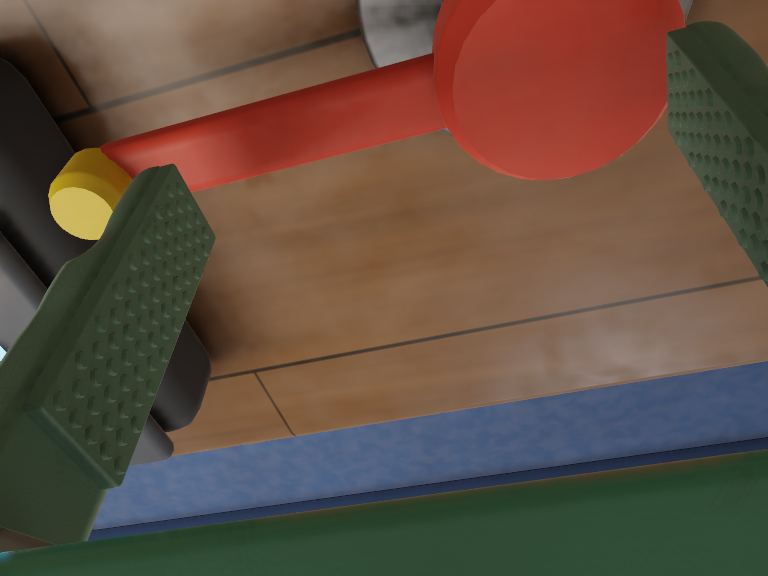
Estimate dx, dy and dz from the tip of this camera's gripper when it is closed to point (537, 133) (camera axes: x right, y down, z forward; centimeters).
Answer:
(2.9, -0.5, 0.9)

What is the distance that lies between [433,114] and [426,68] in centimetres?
1.1

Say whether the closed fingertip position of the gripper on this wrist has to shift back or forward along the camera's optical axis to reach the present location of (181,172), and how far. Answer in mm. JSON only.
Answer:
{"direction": "forward", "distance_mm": 28}

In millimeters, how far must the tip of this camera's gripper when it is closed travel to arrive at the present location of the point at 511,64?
28

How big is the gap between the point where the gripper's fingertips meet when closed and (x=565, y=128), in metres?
0.04

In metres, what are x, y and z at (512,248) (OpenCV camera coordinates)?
(0.052, -0.016, 0.264)

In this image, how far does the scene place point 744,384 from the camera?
1.41 meters

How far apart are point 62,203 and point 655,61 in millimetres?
143

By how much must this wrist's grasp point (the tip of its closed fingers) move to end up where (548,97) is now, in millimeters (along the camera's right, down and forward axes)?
(30, -12, 3)

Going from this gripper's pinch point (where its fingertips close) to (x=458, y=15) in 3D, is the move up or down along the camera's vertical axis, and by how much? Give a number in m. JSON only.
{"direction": "up", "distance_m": 0.027}

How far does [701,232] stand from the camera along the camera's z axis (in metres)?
0.26

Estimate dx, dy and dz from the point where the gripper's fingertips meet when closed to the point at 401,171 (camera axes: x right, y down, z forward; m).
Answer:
(0.000, -0.013, 0.100)

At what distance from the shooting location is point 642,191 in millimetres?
245

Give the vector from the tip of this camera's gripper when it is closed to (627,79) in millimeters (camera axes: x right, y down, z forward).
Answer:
(47, -15, 0)

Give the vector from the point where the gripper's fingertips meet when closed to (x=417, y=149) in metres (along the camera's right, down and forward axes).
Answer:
(0.006, -0.019, 0.094)

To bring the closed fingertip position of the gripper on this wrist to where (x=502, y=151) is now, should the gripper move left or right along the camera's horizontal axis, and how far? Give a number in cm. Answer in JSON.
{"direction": "right", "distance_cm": 2.2}

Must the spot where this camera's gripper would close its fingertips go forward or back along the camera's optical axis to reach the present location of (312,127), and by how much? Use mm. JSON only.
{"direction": "forward", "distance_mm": 19}

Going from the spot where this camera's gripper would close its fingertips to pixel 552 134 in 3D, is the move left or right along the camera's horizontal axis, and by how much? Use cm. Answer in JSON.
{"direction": "right", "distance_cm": 3.3}

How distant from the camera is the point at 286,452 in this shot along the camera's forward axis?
162.7 centimetres
